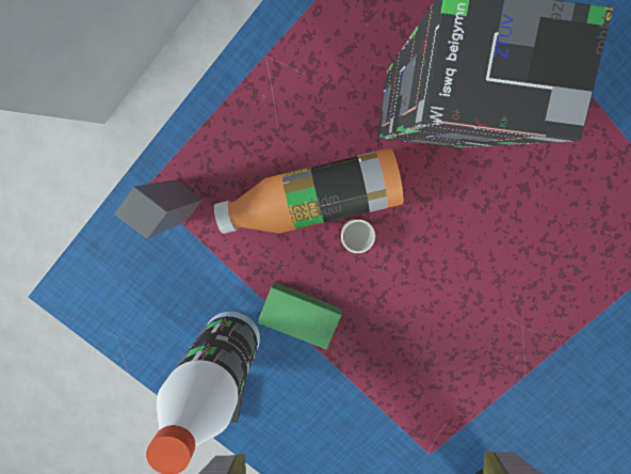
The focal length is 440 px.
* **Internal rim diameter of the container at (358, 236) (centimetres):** 3.0
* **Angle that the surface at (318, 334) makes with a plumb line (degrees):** 90
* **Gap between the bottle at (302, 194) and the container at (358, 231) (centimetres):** 0.5
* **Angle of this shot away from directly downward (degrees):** 11
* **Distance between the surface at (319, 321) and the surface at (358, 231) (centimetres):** 10.4
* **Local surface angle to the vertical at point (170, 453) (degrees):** 90
